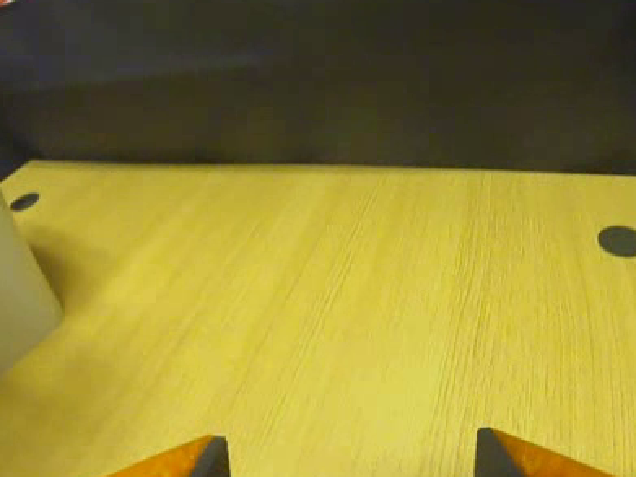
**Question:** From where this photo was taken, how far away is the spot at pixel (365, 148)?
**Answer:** 63.4 cm.

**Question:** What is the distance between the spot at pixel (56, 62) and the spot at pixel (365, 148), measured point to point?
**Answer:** 46.6 cm.

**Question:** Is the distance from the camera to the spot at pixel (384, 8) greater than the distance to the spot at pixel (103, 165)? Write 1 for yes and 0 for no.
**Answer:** 0

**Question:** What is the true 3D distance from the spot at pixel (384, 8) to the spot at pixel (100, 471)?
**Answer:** 55.4 cm.

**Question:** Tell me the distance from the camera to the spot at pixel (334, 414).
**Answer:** 37.5 cm.

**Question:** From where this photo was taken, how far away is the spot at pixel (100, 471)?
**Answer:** 35.1 cm.

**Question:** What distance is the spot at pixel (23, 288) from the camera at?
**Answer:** 45.1 cm.

